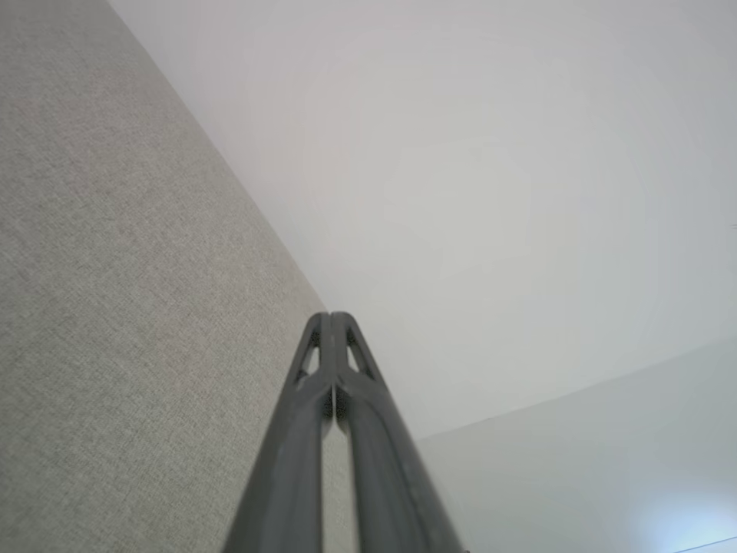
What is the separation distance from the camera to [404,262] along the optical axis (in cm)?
68.5

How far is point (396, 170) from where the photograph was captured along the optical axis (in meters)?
0.614

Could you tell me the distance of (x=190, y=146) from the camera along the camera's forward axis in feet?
1.160

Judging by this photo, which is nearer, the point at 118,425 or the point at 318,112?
the point at 118,425

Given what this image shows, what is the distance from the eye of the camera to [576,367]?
2.601 feet

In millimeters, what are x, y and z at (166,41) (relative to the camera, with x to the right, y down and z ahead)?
(-292, -342, 524)

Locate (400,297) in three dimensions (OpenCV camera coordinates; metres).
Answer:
(0.060, 0.041, 0.717)

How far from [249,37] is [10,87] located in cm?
40.5

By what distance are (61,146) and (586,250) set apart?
73.3 cm

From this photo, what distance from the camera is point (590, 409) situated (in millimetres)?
837

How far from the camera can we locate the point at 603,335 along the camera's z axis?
758 mm

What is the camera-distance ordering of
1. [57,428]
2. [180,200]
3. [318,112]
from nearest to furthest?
[57,428] < [180,200] < [318,112]

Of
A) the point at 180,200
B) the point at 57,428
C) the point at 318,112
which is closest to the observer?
the point at 57,428

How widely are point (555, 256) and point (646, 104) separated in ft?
0.834

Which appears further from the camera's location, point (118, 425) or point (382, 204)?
point (382, 204)

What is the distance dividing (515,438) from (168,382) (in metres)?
0.869

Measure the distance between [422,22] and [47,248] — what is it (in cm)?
54.0

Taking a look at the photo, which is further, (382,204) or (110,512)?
(382,204)

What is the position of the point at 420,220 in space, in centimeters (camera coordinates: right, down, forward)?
(8.8, -9.4, 65.2)

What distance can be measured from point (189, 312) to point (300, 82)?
442 millimetres

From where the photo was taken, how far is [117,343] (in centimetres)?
18.4

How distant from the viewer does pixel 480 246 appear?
2.212 ft

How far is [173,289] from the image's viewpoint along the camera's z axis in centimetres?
23.7
